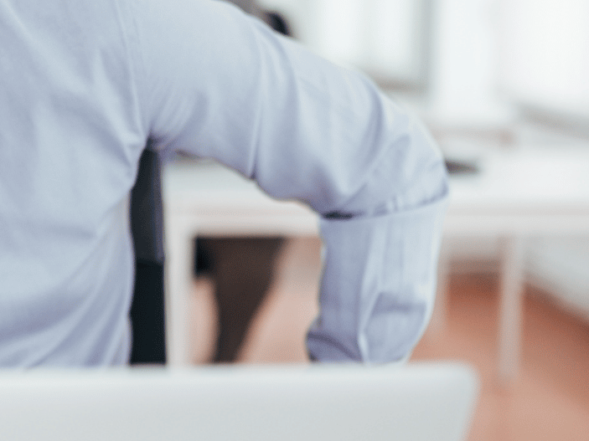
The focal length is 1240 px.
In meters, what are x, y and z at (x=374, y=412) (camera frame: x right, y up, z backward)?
(0.03, -0.08, -0.51)

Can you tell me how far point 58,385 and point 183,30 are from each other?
2.26 ft

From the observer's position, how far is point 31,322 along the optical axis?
3.59 ft

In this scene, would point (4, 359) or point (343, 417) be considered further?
point (4, 359)

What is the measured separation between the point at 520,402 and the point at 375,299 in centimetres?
234

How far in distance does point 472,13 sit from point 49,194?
13.5 feet

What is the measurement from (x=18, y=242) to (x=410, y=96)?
4117 mm

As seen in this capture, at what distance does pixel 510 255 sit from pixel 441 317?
0.82m

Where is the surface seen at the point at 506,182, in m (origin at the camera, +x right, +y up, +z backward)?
(0.43, 0.08, -2.66)

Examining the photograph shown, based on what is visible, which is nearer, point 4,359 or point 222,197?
point 4,359

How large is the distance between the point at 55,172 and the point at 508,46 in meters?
4.08

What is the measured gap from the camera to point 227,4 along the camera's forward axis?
1.20 m

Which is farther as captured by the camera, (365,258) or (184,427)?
(365,258)

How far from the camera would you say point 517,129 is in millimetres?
4621

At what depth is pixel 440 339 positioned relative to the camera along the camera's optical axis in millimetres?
4188

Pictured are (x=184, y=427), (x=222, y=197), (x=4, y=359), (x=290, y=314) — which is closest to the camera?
(x=184, y=427)

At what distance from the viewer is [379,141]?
3.99ft

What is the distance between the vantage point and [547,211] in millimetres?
2497

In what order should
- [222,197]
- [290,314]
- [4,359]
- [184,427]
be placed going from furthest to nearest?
1. [290,314]
2. [222,197]
3. [4,359]
4. [184,427]

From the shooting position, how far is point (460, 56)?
5.06 m

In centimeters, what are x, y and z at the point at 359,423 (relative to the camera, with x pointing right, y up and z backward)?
(3, -8, -52)

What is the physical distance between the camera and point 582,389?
361 centimetres

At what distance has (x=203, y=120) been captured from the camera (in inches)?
45.3
